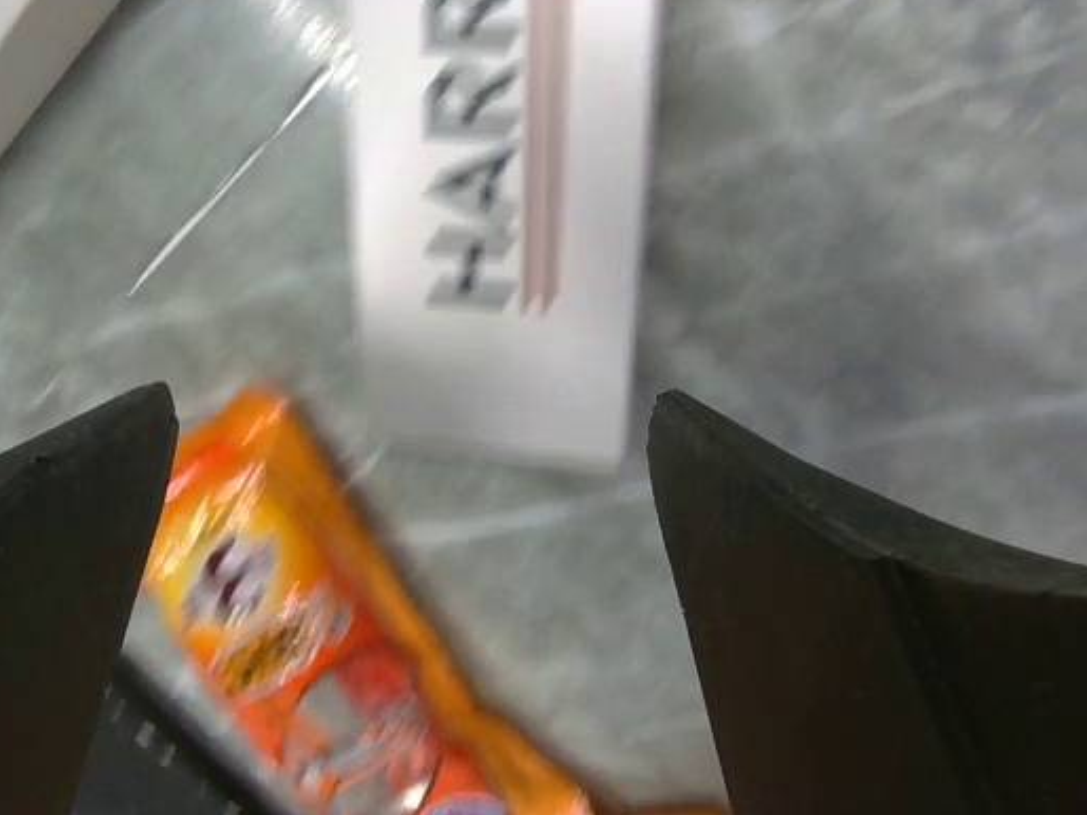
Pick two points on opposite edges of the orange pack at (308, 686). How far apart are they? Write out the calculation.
Real span ≈ 5.6 cm
Endpoints: (247, 734), (415, 606)
Span in the image = √((415 − 247)² + (734 − 606)²) = 211 px
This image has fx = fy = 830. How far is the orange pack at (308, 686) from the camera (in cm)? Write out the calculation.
Depth = focal length × real span ÷ span in the image = 830 × 5.6 ÷ 211 = 22.0 cm
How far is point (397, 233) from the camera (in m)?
0.17
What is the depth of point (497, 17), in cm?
14.8
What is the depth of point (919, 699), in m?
0.07
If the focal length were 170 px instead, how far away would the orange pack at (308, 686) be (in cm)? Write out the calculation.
Depth = focal length × real span ÷ span in the image = 170 × 5.6 ÷ 211 = 4.5 cm
